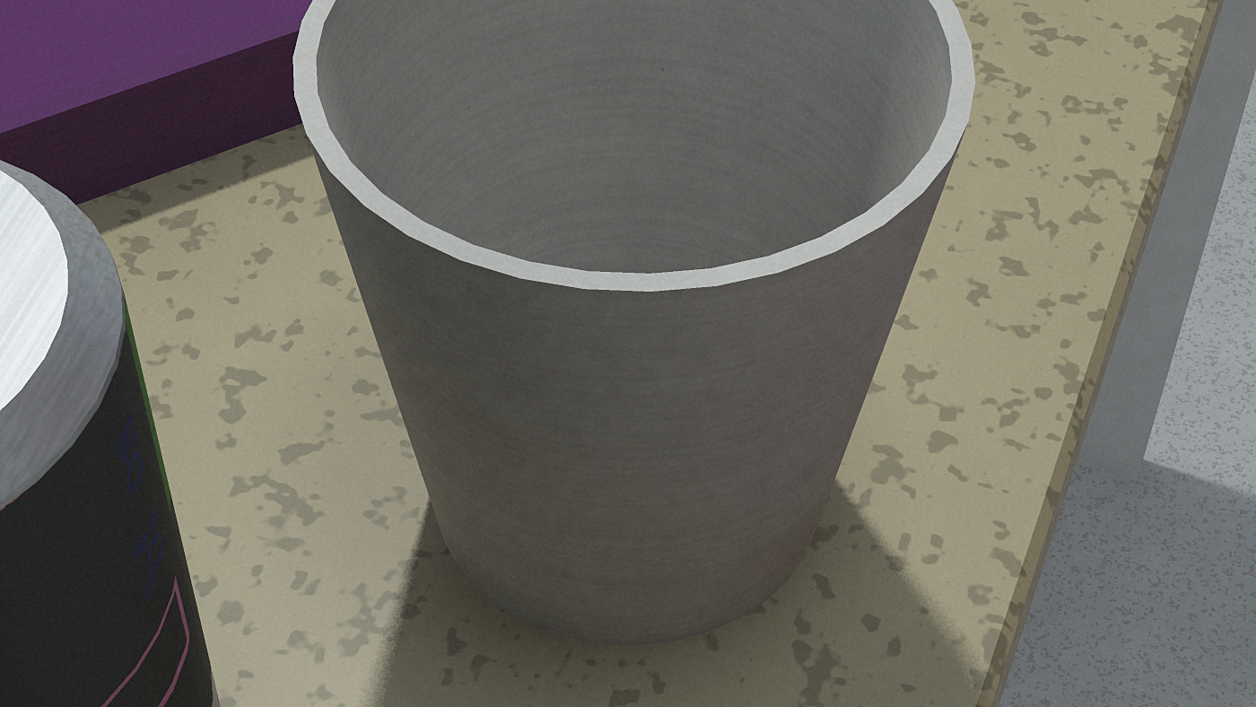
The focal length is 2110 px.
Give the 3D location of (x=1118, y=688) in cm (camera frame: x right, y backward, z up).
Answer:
(30.1, -129.4, -20.6)

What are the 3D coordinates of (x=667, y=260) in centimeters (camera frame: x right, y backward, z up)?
(0.6, -34.6, 1.5)

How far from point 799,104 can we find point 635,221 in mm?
39

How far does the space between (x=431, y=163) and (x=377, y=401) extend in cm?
5.4

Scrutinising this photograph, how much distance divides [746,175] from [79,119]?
4.90 inches

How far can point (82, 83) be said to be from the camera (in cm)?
40.5

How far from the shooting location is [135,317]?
367 millimetres

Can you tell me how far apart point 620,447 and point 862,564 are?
0.07m

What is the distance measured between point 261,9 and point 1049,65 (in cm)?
15.7

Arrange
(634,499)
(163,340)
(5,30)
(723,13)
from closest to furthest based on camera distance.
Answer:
(634,499)
(723,13)
(163,340)
(5,30)

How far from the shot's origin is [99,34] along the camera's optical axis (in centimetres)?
41.5

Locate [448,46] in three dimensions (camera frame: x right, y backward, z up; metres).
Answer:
(-0.026, -0.310, 0.045)

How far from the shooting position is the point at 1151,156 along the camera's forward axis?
1.307 feet

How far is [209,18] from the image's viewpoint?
41.9 centimetres

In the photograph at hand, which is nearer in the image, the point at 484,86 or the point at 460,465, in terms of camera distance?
the point at 460,465

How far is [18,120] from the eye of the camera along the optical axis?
14.53 inches

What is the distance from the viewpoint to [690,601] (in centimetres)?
31.1

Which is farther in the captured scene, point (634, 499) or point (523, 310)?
point (634, 499)

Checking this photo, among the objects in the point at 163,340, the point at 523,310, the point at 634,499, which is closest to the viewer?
the point at 523,310

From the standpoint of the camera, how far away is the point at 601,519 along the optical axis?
290 millimetres

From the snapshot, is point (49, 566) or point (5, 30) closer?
point (49, 566)

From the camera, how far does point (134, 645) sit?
0.20m

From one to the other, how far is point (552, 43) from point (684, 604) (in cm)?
8.7
